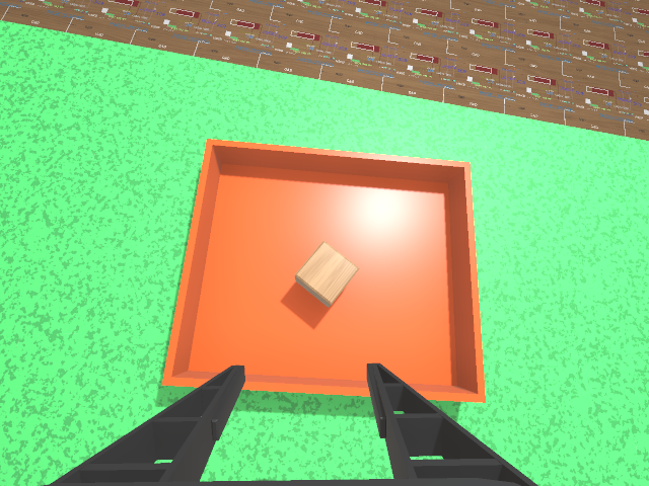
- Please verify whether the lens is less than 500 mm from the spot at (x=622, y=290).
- yes
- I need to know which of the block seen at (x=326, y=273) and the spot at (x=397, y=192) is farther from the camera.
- the spot at (x=397, y=192)
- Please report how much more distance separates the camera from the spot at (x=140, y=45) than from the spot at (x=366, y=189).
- ~936 mm
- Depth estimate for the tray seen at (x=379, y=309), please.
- ~277 mm
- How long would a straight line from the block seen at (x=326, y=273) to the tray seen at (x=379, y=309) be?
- ~68 mm
